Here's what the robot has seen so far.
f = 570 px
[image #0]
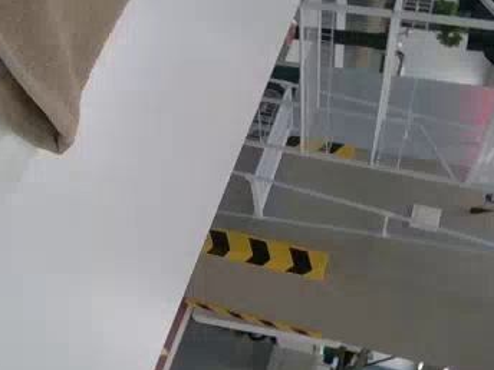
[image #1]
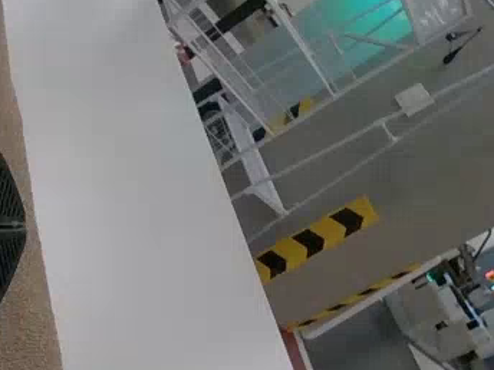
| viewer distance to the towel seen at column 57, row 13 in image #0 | 1.1 ft |
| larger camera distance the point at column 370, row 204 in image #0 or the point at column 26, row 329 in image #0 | the point at column 370, row 204 in image #0 |
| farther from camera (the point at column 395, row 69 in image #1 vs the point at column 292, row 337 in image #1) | the point at column 292, row 337 in image #1 |
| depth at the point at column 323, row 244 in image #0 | 8.2 ft |
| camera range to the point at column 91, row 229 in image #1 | 1.3 ft |
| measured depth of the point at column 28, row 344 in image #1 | 0.8 ft |
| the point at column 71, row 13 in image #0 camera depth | 1.1 ft |
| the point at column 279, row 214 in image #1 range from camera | 8.0 ft |
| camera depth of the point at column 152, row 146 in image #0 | 1.7 ft |
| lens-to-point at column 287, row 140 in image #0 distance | 9.3 ft |
